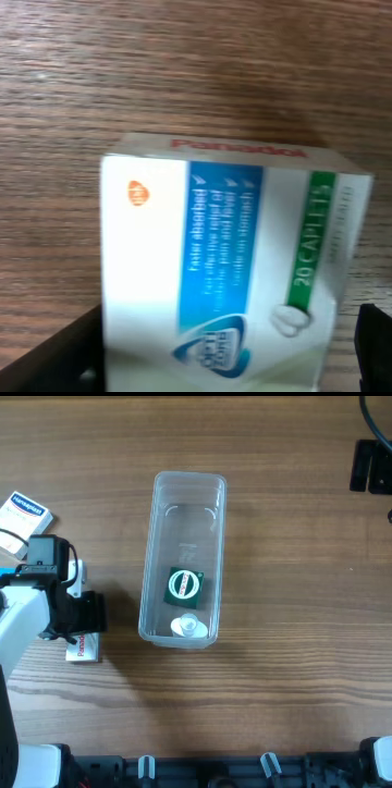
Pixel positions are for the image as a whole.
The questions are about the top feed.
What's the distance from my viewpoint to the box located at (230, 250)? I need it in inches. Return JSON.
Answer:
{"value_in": 2.7}
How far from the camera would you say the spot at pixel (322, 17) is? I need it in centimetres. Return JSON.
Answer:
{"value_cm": 7.7}
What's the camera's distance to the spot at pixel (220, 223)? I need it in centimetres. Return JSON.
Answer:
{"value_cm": 6.7}
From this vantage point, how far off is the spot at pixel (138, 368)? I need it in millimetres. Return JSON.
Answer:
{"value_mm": 79}
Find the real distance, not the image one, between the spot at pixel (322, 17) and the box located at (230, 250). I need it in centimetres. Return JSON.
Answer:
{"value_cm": 5.6}
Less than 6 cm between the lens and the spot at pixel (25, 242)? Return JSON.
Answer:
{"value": false}
